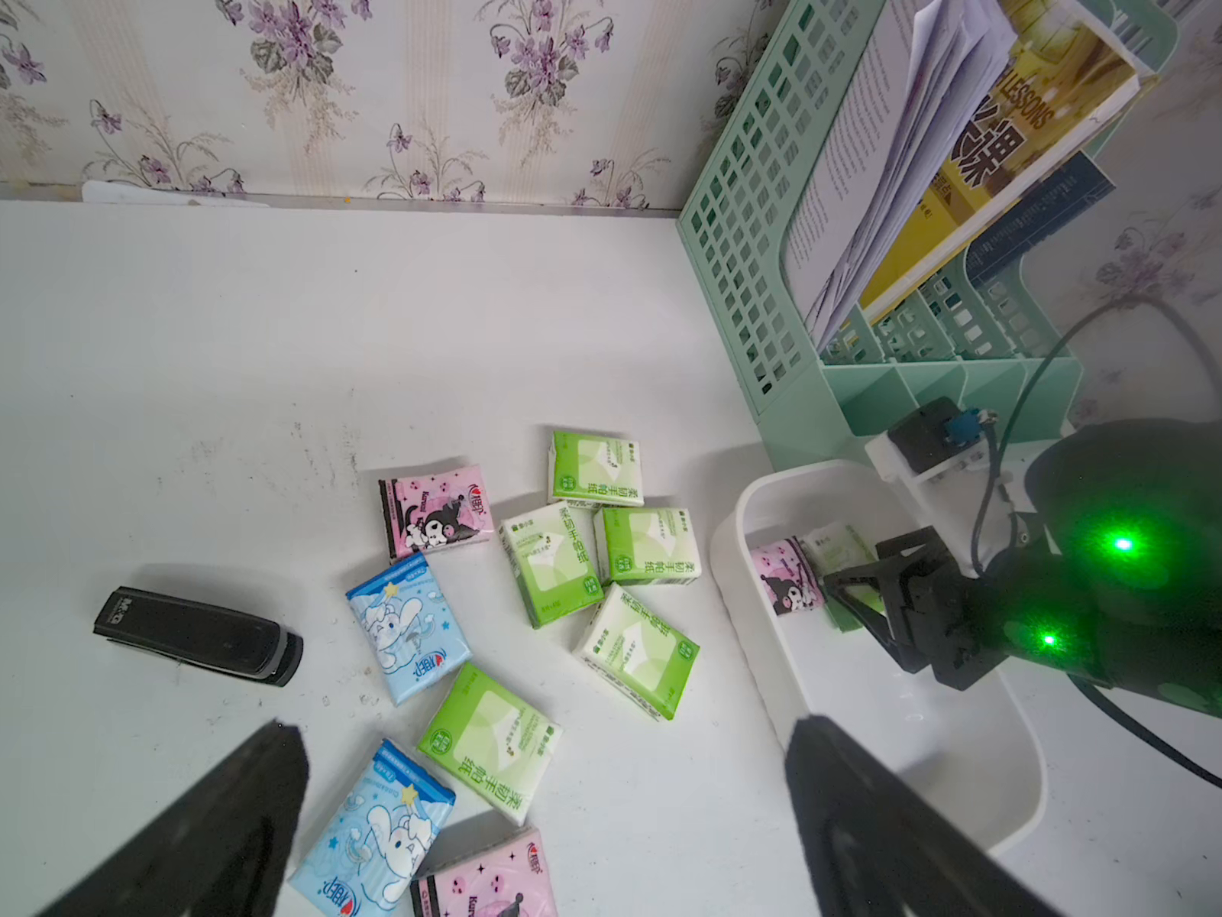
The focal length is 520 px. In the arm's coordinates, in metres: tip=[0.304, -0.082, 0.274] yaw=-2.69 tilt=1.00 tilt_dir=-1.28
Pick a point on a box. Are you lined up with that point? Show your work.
Box: pixel (643, 539)
Where the gripper would land, going straight down: (452, 756)
Error right in the picture ≈ 0.130 m
Error up in the picture ≈ 0.134 m
Picture right, in the arm's axes = (cos(yaw), sin(yaw)) = (cos(-2.69), sin(-2.69)) = (-0.900, -0.436)
Picture up, in the arm's axes = (-sin(yaw), cos(yaw)) = (0.436, -0.900)
Move = error right × picture right + error up × picture up = 0.130 × (-0.900, -0.436) + 0.134 × (0.436, -0.900) = (-0.059, -0.177) m
Goal = tip + move = (0.304, -0.082) + (-0.059, -0.177) = (0.245, -0.259) m
Length of the move = √((-0.059)² + (-0.177)²) = 0.187 m
Lined up (within 0.02 m)? 0.187 ≥ 0.02, so no
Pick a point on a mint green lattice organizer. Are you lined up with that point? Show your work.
Mint green lattice organizer: pixel (806, 412)
Where the gripper would land, going straight down: (452, 756)
Error right in the picture ≈ 0.277 m
Error up in the picture ≈ 0.241 m
Picture right, in the arm's axes = (cos(yaw), sin(yaw)) = (cos(-2.69), sin(-2.69)) = (-0.900, -0.436)
Picture up, in the arm's axes = (-sin(yaw), cos(yaw)) = (0.436, -0.900)
Move = error right × picture right + error up × picture up = 0.277 × (-0.900, -0.436) + 0.241 × (0.436, -0.900) = (-0.144, -0.338) m
Goal = tip + move = (0.304, -0.082) + (-0.144, -0.338) = (0.160, -0.420) m
Length of the move = √((-0.144)² + (-0.338)²) = 0.367 m
Lined up (within 0.02 m)? 0.367 ≥ 0.02, so no
